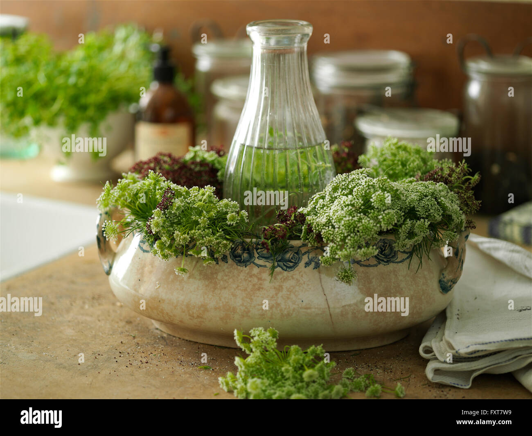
> What is the length of the white ceramic pot at <285, 295> at its widest or tallest, whichever is longer, in millimetres? Format: JSON
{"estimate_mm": 266}
> Which is more close to camera, the metal jar lid at <408, 123> or the white ceramic pot at <285, 295>? Format: JSON
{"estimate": "white ceramic pot"}
> How much does the metal jar lid at <408, 123> measure along its longest side, in millimetres? Format: JSON
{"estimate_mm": 123}
